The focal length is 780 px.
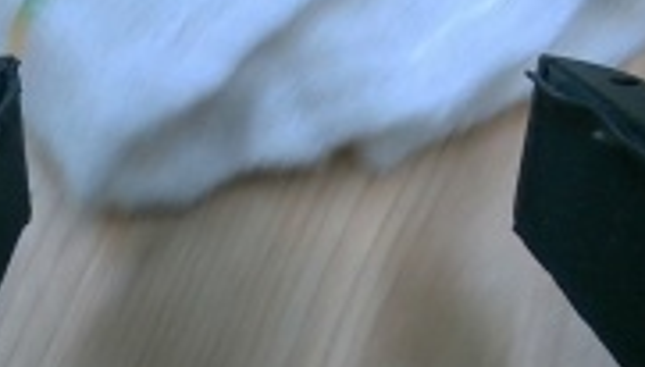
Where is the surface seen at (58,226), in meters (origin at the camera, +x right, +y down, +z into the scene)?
(-0.043, 0.007, 0.122)

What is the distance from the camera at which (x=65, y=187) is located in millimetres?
124

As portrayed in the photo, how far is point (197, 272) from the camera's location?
121 mm

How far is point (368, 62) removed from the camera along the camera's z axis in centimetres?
13.1

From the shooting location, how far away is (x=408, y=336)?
0.393 feet

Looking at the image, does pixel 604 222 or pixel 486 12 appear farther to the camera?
pixel 486 12

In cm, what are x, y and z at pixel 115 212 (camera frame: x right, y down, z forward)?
(-3.4, 0.5, 12.3)

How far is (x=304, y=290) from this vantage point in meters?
0.12

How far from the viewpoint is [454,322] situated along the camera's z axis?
121 mm

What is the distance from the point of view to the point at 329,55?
0.423ft

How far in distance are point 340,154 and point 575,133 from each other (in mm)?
46

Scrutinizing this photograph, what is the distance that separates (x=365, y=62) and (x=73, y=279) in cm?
5.9

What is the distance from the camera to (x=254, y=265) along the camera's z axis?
0.12 meters

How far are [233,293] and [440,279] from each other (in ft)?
0.10

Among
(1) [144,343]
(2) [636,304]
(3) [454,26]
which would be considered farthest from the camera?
(3) [454,26]

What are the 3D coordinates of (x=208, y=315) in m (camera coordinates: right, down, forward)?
(-0.018, 0.020, 0.118)

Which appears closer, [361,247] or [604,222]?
[604,222]

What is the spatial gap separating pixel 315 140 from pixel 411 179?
17mm

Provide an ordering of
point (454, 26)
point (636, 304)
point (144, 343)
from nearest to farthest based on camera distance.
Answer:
point (636, 304)
point (144, 343)
point (454, 26)

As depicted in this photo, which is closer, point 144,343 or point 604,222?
point 604,222

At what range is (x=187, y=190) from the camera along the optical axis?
12.5cm

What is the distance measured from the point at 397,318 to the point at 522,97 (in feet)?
0.15

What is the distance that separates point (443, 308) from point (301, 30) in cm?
5.0
